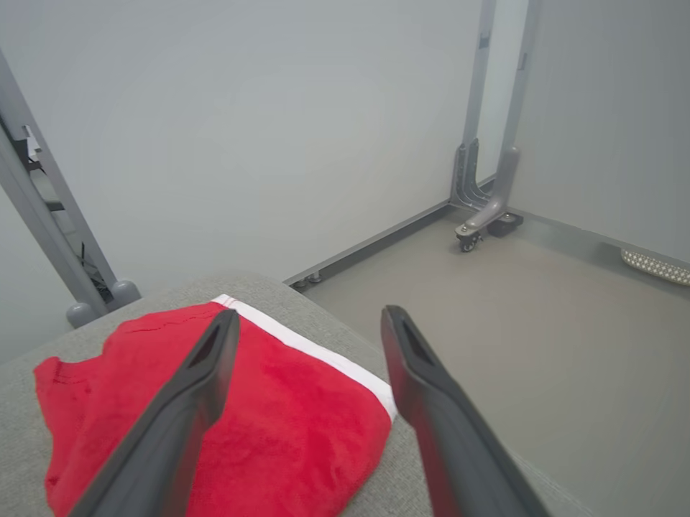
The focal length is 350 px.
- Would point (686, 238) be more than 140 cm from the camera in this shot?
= No
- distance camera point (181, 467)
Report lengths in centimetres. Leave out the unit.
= 6.1
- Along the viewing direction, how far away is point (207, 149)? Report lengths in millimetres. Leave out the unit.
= 569
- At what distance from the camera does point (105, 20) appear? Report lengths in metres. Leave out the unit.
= 0.425
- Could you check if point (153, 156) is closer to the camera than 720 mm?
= Yes
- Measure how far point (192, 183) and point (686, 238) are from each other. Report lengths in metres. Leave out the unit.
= 0.929
